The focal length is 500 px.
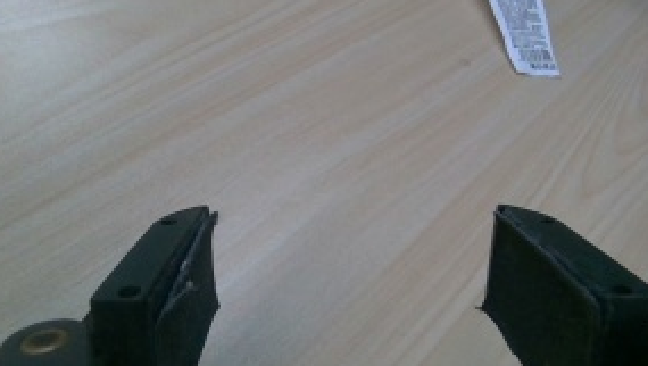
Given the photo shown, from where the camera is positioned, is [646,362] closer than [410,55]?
Yes

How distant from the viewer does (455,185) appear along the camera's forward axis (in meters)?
0.196

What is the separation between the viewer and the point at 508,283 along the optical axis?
0.304ft

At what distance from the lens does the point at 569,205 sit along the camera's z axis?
0.677 ft

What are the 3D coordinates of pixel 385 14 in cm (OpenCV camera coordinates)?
(3.0, -8.4, 25.2)

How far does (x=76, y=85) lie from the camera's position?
0.576ft

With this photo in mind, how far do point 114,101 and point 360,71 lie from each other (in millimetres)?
103

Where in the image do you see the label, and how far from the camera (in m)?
(524, 17), 0.272 m

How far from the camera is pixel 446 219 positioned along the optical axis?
0.607ft

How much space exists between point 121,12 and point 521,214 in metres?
0.180

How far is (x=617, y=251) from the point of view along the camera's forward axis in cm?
19.8

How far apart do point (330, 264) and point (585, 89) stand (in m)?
0.180

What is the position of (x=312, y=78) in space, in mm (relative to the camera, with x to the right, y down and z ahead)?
(-5, -44, 210)

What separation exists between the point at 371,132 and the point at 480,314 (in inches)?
3.18

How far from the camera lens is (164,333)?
70 mm

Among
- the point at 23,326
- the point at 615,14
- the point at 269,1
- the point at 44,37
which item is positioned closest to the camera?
the point at 23,326

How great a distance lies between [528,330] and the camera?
0.085 meters

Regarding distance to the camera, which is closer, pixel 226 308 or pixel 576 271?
pixel 576 271
